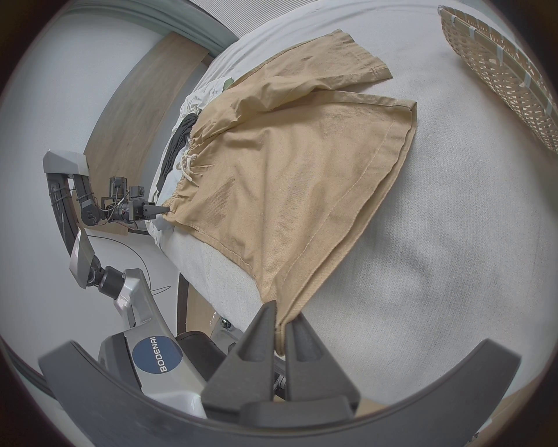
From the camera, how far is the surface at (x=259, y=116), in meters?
Close to 0.219 m.
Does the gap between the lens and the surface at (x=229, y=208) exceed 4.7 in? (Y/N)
Y
